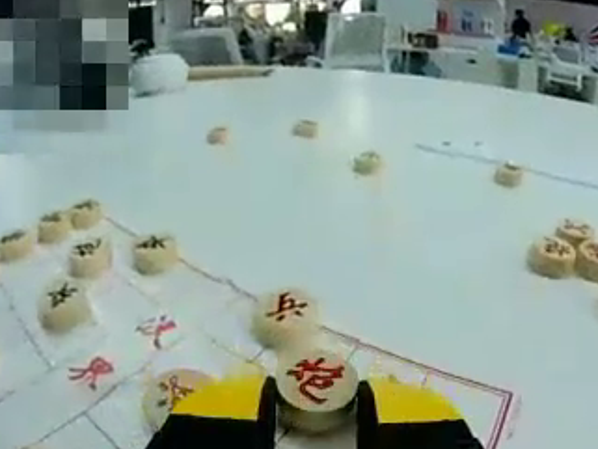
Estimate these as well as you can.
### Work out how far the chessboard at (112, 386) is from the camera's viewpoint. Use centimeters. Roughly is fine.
13 centimeters.

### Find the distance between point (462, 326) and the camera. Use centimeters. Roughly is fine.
16 centimeters.

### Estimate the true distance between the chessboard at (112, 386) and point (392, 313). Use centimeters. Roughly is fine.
12 centimeters.

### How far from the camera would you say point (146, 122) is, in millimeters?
549 millimeters.

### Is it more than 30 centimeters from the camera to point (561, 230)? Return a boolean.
False

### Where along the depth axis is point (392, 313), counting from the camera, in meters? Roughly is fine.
0.17 meters.

